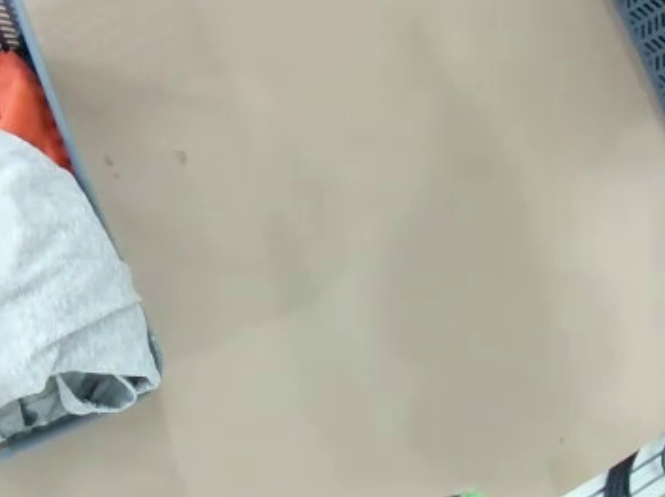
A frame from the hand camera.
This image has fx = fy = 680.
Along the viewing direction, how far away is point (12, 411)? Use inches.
14.9
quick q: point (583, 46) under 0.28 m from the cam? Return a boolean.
false
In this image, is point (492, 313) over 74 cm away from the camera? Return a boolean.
false
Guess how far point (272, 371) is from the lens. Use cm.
53.9
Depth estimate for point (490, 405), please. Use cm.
57.9
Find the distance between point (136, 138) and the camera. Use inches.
20.8
